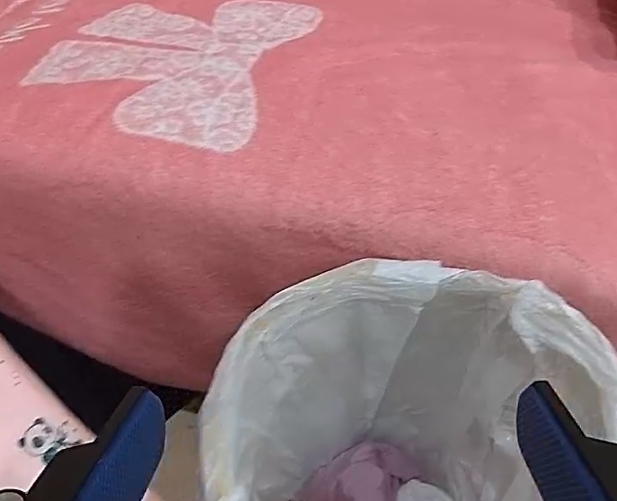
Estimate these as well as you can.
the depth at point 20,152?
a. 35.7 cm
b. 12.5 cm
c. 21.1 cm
a
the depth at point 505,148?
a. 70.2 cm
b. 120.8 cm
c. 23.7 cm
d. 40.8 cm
d
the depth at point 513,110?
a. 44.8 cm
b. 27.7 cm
a
